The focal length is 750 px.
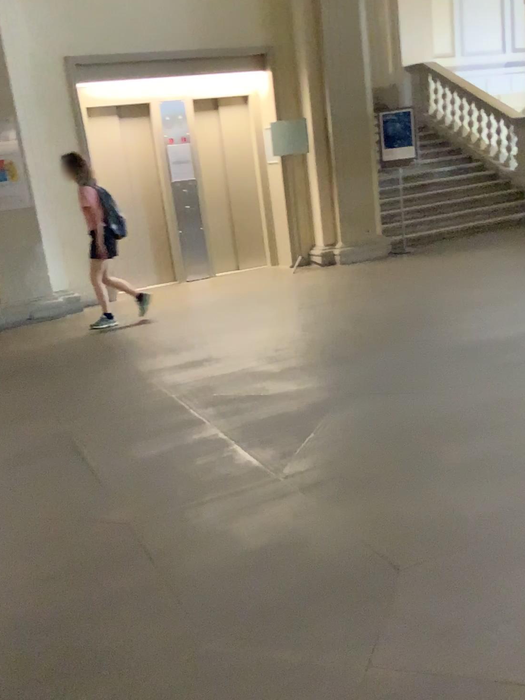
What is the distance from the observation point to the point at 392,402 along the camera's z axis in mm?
4280

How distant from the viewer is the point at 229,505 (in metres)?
3.31

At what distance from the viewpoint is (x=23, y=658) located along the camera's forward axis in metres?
2.44

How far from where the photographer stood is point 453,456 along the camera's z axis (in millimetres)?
3506

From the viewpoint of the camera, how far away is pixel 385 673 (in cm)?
214

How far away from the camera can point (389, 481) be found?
3.34 meters

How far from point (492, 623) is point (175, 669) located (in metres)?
0.98

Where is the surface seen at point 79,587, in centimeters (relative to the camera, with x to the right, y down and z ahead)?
(-67, 88, 281)

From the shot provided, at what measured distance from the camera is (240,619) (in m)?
2.48

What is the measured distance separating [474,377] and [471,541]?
6.21 feet

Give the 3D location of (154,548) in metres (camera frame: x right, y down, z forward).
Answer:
(-0.43, 0.79, 3.02)

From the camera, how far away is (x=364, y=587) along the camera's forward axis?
257cm

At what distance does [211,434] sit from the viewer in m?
4.17

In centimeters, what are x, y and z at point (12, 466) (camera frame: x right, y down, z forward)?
(-134, 63, 409)
